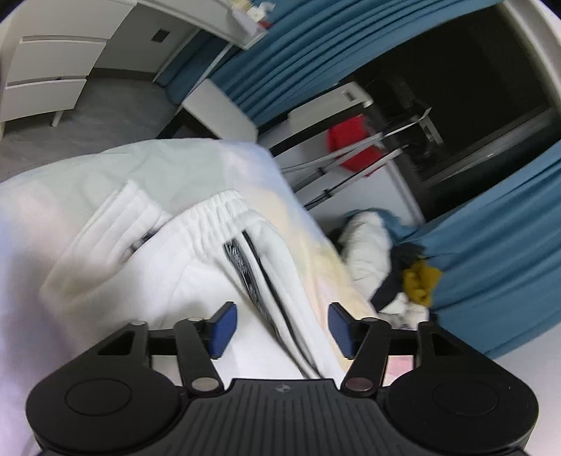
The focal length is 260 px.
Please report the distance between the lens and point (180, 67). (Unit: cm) 154.7 cm
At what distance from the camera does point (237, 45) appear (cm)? 124.2 cm
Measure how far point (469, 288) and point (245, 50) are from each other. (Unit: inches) 83.7 in
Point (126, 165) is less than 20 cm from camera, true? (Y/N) N
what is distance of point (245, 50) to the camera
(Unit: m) 1.341 m
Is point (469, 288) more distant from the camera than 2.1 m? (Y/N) N
